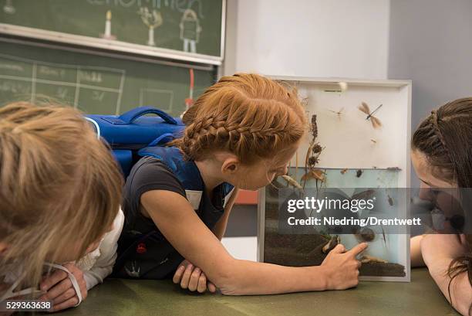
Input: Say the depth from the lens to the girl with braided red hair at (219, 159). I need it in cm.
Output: ~132.1 centimeters
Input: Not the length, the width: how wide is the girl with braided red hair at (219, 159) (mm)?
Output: ~390 millimeters
